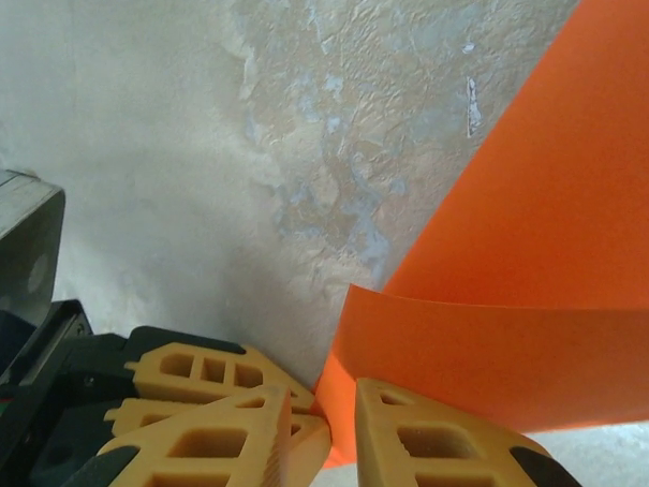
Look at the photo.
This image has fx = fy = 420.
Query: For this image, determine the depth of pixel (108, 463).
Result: 59 mm
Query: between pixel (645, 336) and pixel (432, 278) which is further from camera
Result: Pixel (432, 278)
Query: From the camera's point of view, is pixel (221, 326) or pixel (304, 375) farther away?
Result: Pixel (221, 326)
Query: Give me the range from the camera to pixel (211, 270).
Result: 167 mm
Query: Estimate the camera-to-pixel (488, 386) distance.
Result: 90 mm
